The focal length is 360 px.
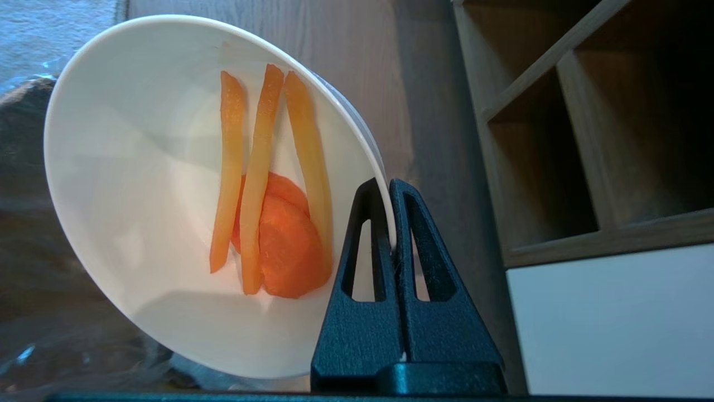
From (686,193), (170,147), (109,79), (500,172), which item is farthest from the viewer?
(500,172)

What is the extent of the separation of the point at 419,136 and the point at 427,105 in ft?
0.216

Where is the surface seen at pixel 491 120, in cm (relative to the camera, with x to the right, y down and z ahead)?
(16.8, -10.5, 46.0)

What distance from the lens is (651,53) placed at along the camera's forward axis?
0.332 meters

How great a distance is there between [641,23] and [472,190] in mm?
332

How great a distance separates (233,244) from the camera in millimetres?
154

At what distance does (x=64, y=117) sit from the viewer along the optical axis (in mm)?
111

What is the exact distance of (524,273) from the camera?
409mm

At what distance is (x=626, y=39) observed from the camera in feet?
1.042

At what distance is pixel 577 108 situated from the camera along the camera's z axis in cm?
33.3

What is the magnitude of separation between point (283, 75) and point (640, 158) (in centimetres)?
33.5

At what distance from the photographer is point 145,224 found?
0.469ft

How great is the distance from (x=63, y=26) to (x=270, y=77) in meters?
0.592

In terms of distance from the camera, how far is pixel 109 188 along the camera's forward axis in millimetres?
131

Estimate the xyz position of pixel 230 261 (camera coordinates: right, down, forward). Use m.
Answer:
(-0.057, 0.026, 0.158)

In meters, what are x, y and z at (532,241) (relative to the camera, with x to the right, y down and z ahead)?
(0.208, 0.047, 0.433)

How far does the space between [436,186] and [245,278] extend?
473mm

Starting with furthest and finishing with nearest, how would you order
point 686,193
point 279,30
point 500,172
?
point 279,30 > point 500,172 > point 686,193

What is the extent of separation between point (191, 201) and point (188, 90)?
0.048m

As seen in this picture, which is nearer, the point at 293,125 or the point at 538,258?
the point at 293,125

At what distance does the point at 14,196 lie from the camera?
203mm

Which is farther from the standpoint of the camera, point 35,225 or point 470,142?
point 470,142

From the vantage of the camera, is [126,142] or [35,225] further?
[35,225]
